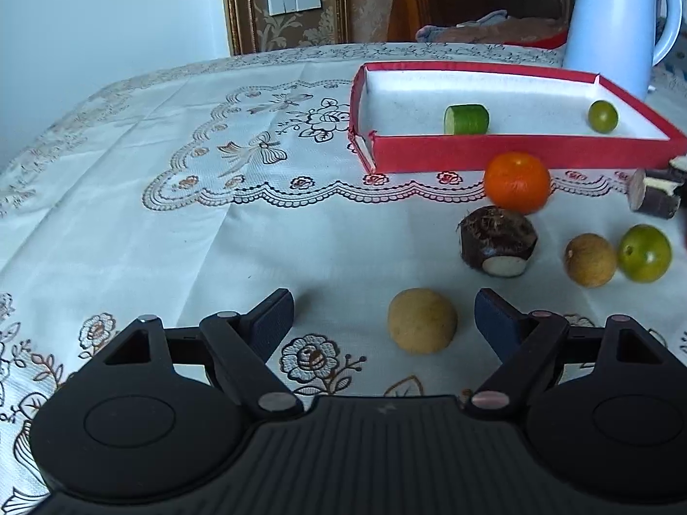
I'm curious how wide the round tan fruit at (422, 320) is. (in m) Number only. 0.030
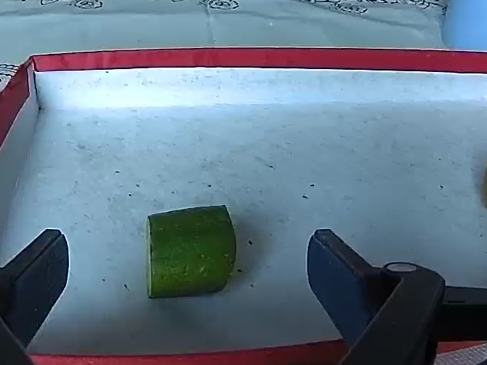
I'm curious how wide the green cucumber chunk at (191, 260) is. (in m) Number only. 0.031
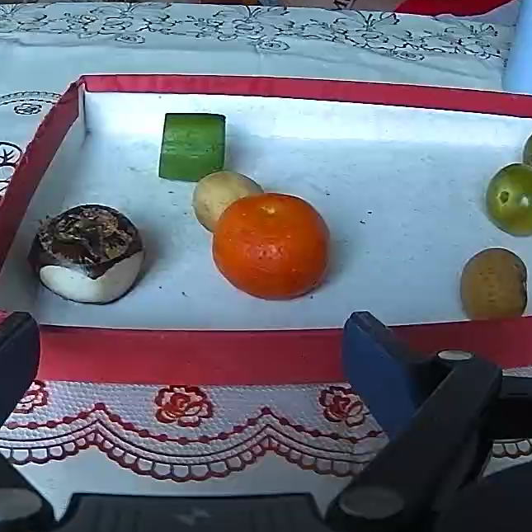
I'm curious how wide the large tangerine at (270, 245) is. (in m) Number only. 0.043
